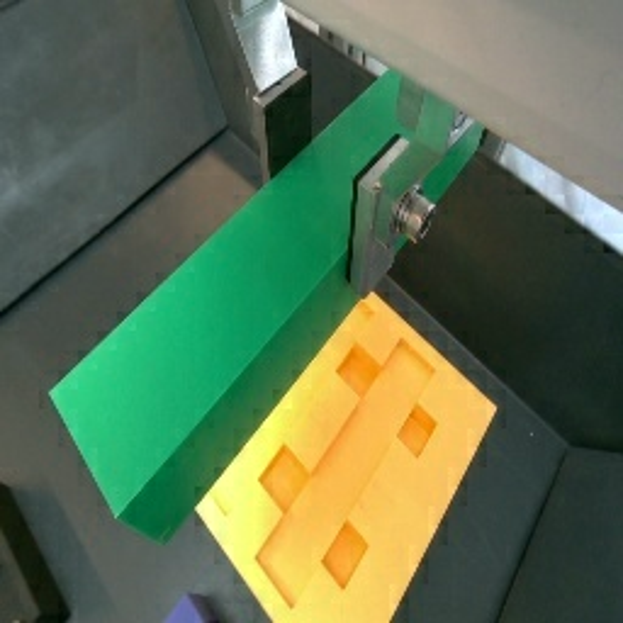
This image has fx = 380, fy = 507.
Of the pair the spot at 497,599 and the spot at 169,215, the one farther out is the spot at 169,215.
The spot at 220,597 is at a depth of 333 mm.
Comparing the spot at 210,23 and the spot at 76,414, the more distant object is the spot at 210,23.
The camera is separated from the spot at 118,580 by 336 mm.
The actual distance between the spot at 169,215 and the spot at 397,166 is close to 457 mm.
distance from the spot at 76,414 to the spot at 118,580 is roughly 302 mm
